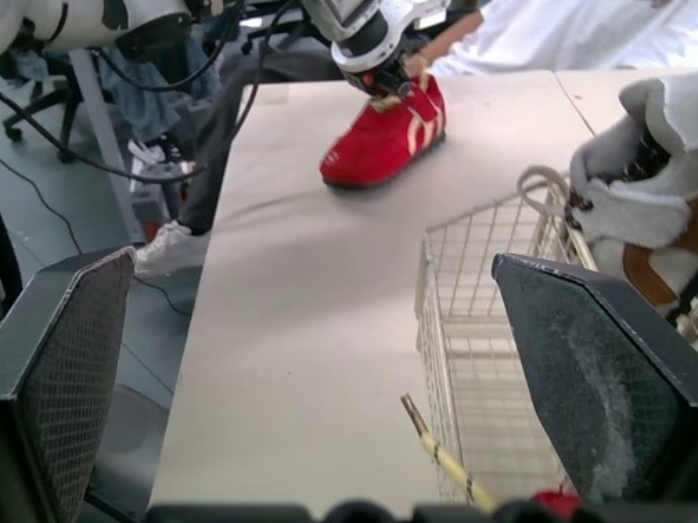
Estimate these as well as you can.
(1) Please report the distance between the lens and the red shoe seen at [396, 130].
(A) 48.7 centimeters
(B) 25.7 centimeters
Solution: A
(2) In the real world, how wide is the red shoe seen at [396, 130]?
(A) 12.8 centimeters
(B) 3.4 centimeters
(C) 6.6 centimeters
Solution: C
